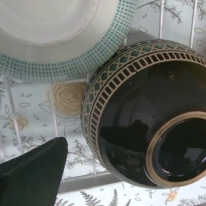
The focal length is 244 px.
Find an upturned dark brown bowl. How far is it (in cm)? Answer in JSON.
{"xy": [150, 109], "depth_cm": 13.2}
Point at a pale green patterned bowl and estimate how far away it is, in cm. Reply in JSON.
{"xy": [39, 13], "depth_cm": 9.5}
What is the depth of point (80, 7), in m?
0.100
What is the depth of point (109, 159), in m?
0.148
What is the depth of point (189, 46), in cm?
23.2
